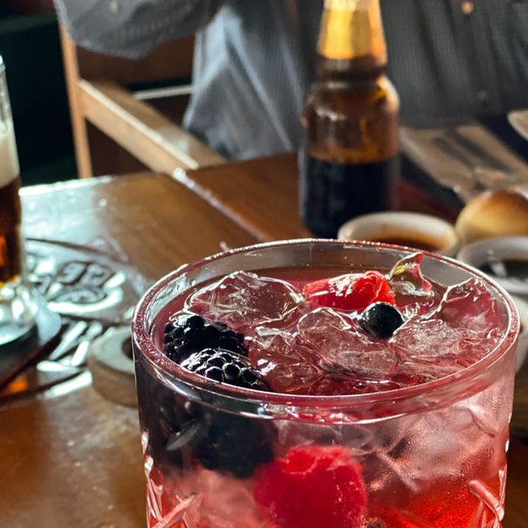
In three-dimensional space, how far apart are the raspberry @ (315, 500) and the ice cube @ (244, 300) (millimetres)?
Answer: Around 79 millimetres, point to point.
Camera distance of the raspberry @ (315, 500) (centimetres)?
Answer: Maybe 40.3 centimetres.
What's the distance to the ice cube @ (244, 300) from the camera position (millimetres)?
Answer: Maybe 451 millimetres.
